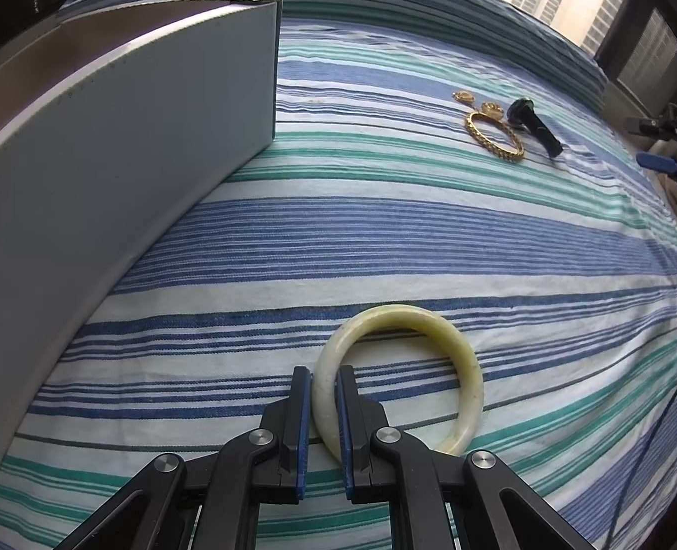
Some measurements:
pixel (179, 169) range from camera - 12.9 cm.
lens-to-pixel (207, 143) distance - 13.7 cm.
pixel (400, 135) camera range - 21.8 cm.
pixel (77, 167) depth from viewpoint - 7.6 cm.
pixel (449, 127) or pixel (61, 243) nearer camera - Pixel (61, 243).
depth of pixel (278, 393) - 11.9 cm.
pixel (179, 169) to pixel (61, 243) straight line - 6.7 cm.
